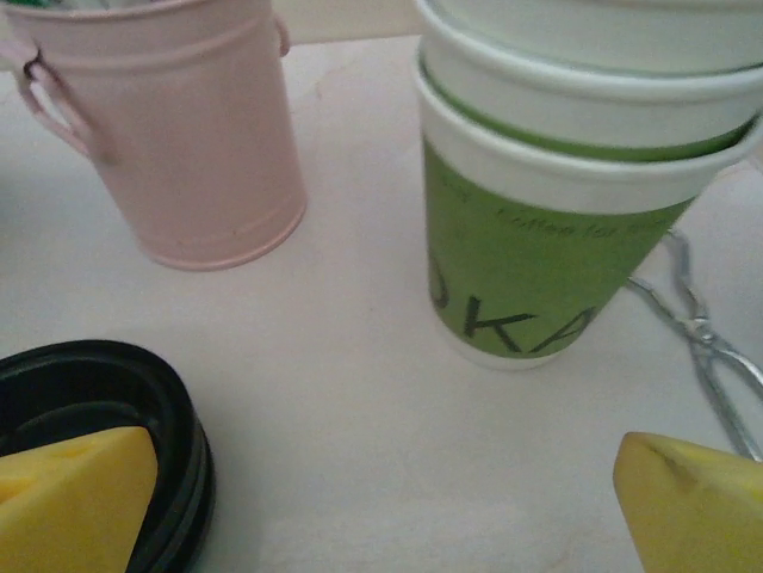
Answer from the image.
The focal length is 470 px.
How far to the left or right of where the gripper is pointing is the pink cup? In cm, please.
Something like 7.3cm left.
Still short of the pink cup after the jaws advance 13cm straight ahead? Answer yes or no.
no
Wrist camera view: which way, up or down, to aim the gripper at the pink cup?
Should be up.
